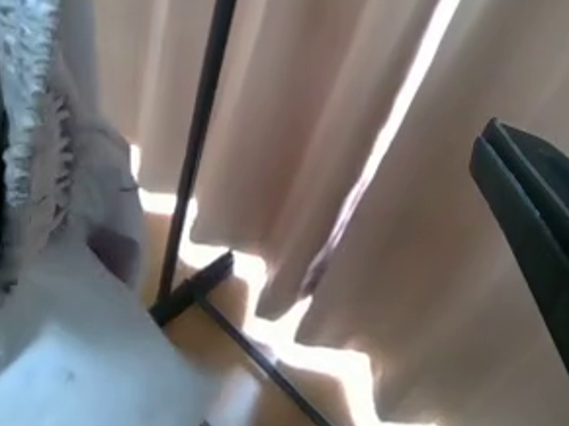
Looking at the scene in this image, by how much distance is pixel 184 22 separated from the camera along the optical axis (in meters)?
0.88

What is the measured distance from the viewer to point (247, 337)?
1.11m

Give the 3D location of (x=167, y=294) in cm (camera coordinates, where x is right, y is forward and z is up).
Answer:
(-21.0, 112.9, -14.4)

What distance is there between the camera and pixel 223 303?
1.14 metres

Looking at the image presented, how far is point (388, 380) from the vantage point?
3.651 ft

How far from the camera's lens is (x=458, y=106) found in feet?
2.31

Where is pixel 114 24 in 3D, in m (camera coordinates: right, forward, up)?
(-0.276, 0.990, 0.307)

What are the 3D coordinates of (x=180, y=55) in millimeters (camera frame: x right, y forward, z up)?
(-156, 931, 237)

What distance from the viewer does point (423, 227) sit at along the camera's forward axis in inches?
33.79

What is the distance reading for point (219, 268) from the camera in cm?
117.1

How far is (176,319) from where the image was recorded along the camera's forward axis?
1115 mm

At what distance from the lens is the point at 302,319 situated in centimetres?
115.0
